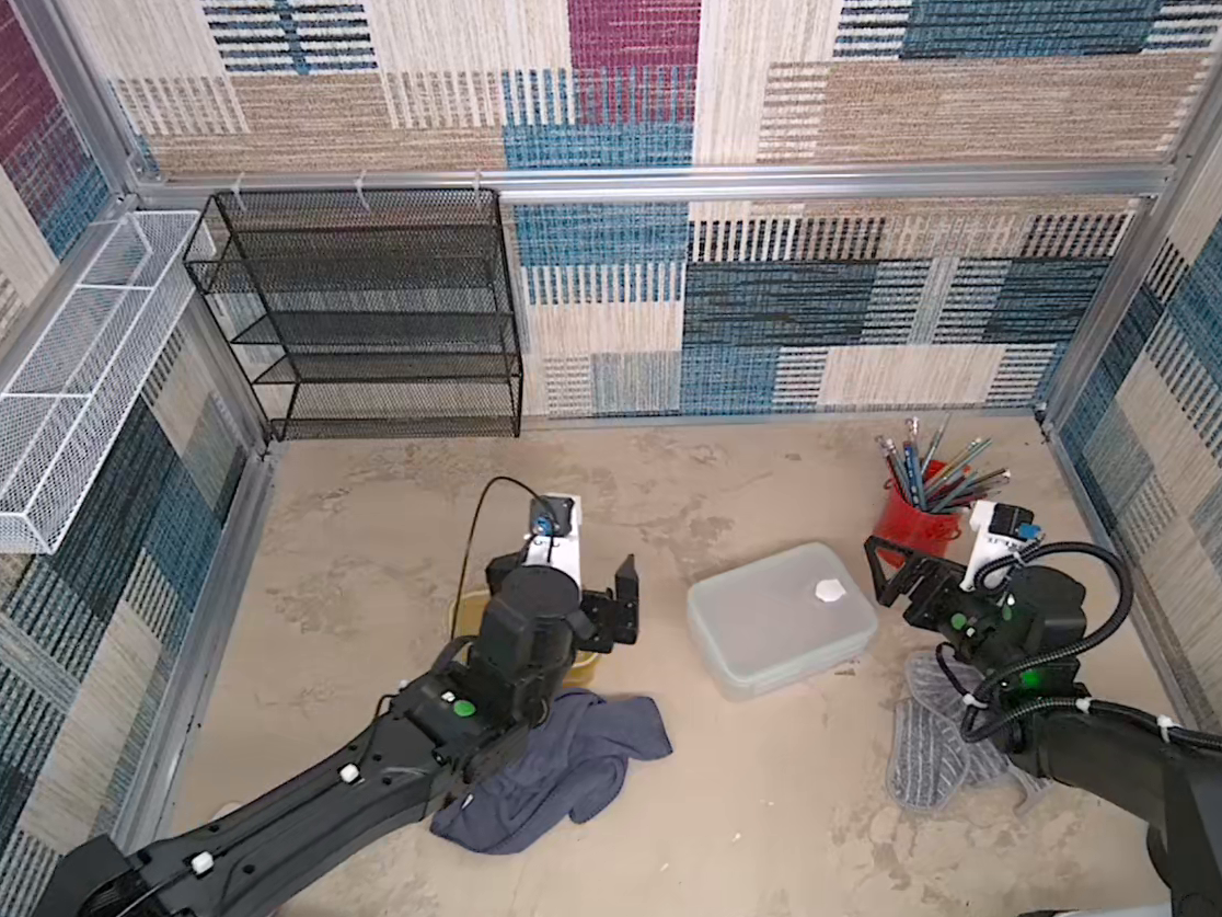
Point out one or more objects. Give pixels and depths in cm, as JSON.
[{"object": "black mesh shelf rack", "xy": [337, 312], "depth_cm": 111.3}]
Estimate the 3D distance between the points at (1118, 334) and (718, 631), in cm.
69.3
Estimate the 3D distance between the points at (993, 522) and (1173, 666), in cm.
42.6
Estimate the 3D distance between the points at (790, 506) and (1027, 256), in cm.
44.1
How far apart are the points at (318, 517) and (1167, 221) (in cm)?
113.0
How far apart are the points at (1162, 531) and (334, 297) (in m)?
1.102
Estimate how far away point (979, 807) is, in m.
0.875
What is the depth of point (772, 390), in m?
1.244
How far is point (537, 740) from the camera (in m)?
0.877
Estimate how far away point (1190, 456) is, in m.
0.975
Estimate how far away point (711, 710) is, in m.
0.949
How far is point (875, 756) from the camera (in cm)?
90.9
